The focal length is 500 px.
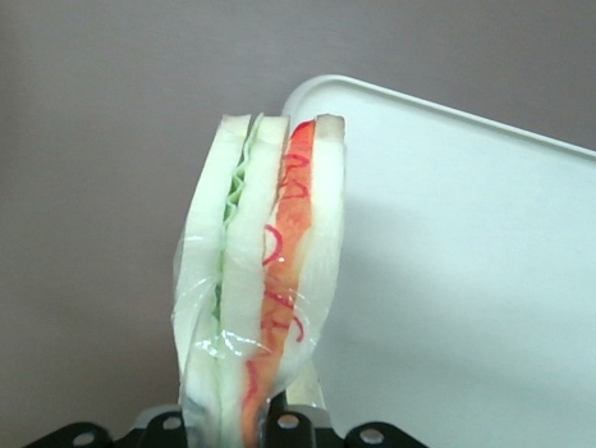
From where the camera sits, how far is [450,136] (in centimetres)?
34.6

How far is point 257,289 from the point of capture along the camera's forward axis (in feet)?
0.43

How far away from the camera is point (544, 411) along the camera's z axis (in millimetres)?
367

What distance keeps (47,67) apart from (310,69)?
19.4 cm

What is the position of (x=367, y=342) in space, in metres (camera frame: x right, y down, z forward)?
(0.051, 0.088, 0.369)

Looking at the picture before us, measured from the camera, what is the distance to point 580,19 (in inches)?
13.05

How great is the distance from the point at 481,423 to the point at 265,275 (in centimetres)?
30.8

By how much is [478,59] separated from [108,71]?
0.861ft

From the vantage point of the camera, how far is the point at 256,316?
12.9 cm

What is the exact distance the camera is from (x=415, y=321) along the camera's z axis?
365 millimetres

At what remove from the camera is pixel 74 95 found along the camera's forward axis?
1.185 ft

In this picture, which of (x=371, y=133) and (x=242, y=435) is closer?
(x=242, y=435)

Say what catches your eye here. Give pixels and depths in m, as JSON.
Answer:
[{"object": "sandwich", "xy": [261, 263], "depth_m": 0.136}, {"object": "tray", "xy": [508, 293], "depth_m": 0.357}]

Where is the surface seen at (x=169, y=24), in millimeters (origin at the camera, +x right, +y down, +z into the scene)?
(-92, -142, 351)

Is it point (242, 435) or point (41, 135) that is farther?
point (41, 135)

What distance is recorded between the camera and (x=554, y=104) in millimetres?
340

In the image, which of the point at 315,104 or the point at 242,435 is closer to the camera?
the point at 242,435

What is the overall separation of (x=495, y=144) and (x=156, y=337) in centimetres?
28.7
